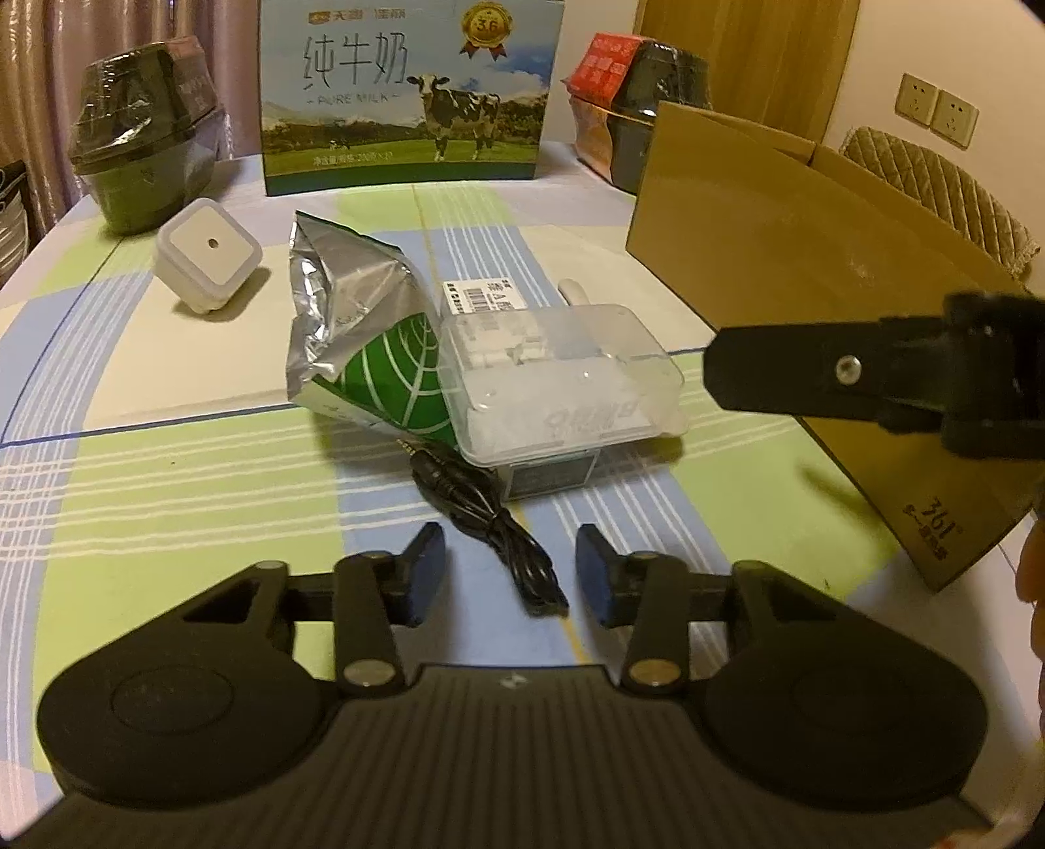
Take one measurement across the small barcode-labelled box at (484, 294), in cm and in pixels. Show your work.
Real span ≈ 4.0 cm
Opposite edges: (445, 298), (519, 292)
Apparent span = √((519 - 445)² + (298 - 292)²) = 74 px
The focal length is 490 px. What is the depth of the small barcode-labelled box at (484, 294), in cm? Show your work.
Depth = focal length · real span / apparent span = 490 · 4.0 / 74 = 26.5 cm
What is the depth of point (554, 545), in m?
0.183
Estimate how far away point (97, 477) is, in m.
0.165
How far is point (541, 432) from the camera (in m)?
0.178
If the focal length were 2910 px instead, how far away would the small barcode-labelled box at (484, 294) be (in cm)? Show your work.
Depth = focal length · real span / apparent span = 2910 · 4.0 / 74 = 157.3 cm
